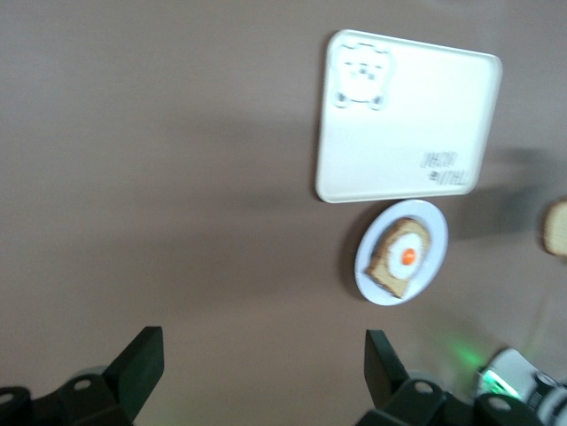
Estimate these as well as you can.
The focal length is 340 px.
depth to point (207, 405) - 611 mm
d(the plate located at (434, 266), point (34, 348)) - 704 mm
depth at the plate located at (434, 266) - 715 mm
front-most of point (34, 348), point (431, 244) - point (34, 348)
